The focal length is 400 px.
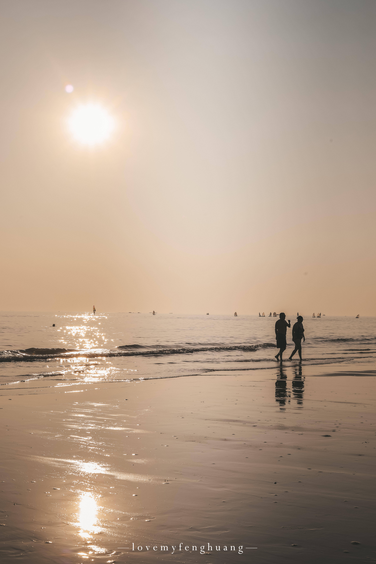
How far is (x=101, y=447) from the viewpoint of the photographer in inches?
259

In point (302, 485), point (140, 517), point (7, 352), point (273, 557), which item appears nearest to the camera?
point (273, 557)

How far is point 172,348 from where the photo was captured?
34.6m

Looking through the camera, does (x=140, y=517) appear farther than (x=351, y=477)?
No

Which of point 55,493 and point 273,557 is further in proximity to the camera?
point 55,493

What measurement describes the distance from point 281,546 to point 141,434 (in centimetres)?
433

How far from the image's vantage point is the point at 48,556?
10.9 ft

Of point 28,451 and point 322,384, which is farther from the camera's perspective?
point 322,384

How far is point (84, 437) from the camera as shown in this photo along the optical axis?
725 cm

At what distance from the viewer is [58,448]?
21.3 ft

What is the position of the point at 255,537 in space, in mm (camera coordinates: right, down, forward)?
(612, 2314, 3648)

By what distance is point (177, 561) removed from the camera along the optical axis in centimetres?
330

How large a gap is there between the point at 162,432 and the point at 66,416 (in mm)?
2669

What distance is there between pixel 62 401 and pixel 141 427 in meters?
4.14

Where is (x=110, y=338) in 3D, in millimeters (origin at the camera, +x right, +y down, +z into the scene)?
(-10100, 7261, 52219)

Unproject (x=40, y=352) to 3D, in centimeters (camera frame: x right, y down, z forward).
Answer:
(-1125, 537, 3073)

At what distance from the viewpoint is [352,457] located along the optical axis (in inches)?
240

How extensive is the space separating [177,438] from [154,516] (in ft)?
10.3

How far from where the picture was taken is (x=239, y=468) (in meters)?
5.58

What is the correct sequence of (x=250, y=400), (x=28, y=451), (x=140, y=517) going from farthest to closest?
(x=250, y=400)
(x=28, y=451)
(x=140, y=517)

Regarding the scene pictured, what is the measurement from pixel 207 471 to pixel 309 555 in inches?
88.9

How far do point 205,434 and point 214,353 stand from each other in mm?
23905

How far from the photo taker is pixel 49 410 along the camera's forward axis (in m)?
9.89
